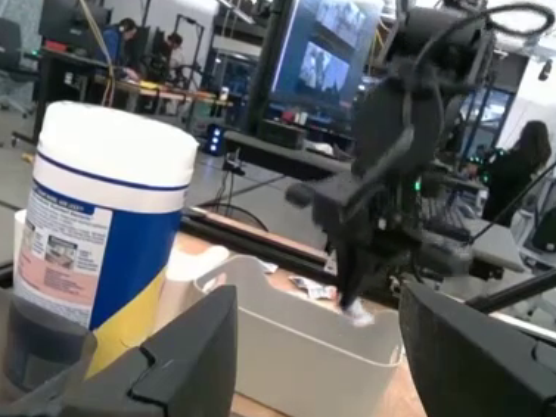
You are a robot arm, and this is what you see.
Which sits in front relative to the camera, the spot at <398, 258> or the spot at <129, 8>? The spot at <398, 258>.
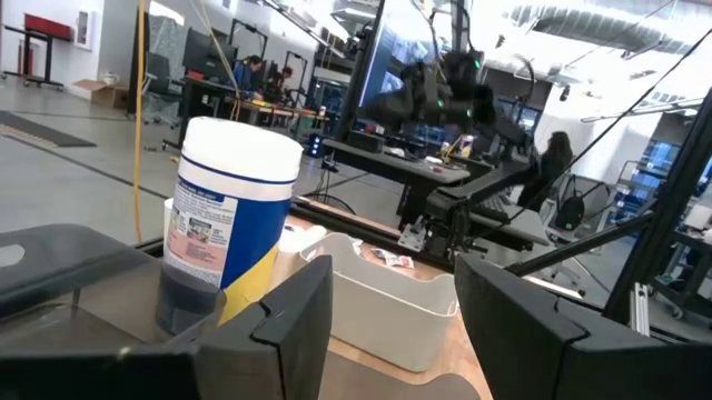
Which sits in front relative to the camera, the spot at <573, 109> or the spot at <22, 130>? The spot at <22, 130>.
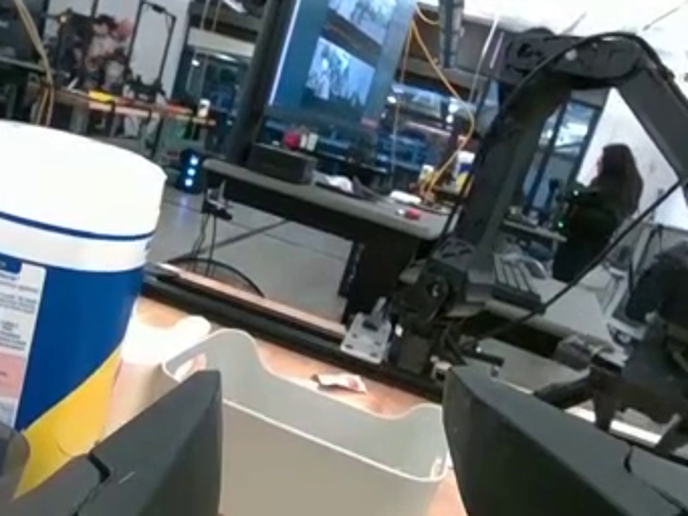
Which sits in front relative to the camera, the spot at <390, 514> or the spot at <289, 414>? The spot at <390, 514>.
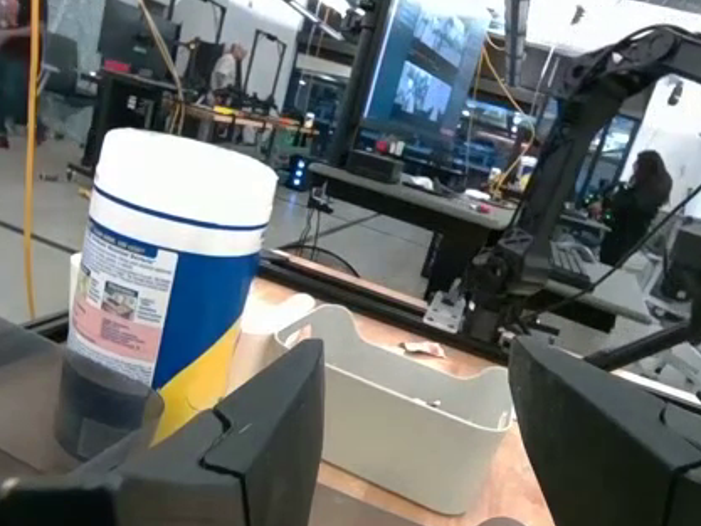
Which sits in front relative to the camera, the spot at <325, 125> or the spot at <580, 441>? The spot at <580, 441>.
